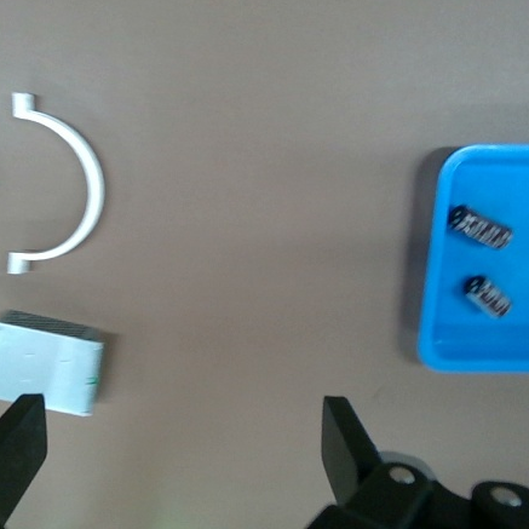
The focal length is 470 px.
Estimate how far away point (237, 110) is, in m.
0.507
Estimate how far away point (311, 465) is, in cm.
61.5
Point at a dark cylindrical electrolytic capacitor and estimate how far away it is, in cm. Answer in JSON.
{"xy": [466, 220], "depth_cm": 50.5}
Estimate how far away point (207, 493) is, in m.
0.625
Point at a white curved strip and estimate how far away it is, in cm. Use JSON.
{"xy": [19, 262], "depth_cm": 52.5}
